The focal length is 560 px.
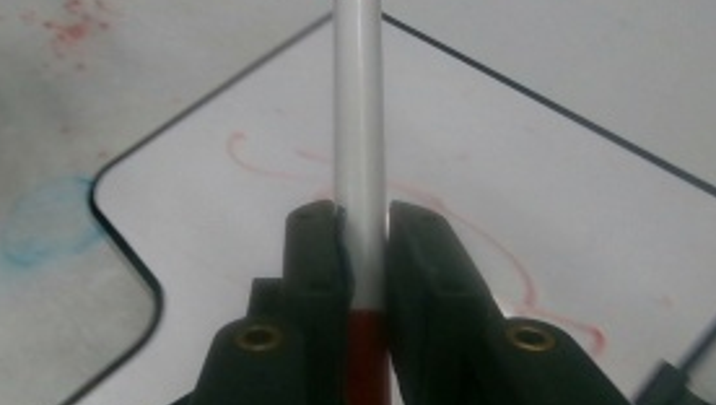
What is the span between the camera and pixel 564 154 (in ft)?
0.701

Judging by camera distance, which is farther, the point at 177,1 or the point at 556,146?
the point at 177,1

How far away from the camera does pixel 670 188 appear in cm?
20.0

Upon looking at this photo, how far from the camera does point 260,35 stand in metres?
0.279

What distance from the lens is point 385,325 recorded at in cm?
9.7

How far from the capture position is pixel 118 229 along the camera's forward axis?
21.2 centimetres

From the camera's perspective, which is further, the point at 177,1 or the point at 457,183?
the point at 177,1

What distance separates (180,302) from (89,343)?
0.115ft

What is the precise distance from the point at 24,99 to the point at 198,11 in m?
0.099

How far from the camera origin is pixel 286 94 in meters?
0.246

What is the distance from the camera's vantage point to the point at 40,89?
0.273m

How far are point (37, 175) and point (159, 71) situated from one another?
75mm

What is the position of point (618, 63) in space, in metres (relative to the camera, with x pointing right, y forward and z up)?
(0.106, 0.242, 0.056)

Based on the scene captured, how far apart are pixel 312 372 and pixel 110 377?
12.6 cm

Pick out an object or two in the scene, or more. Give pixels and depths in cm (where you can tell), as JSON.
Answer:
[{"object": "marker", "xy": [361, 118]}, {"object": "whiteboard", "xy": [569, 221], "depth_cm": 19.5}]

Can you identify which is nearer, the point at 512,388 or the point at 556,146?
the point at 512,388

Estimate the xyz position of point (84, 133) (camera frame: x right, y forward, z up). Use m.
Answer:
(-0.125, 0.250, 0.032)

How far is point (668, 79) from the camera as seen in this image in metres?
0.234
